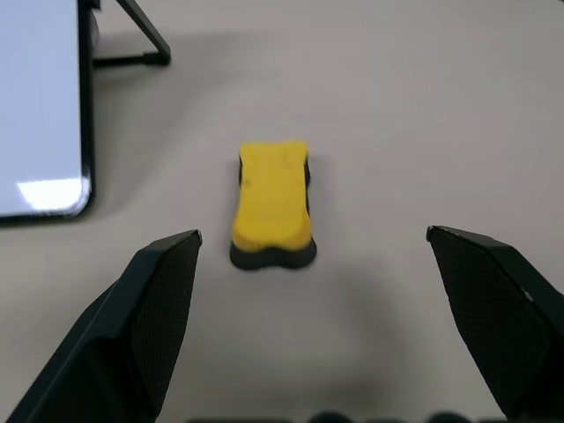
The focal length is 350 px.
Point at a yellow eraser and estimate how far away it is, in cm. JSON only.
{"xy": [273, 224], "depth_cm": 14.3}
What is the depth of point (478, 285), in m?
0.078
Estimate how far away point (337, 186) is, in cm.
17.7
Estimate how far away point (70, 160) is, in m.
0.171
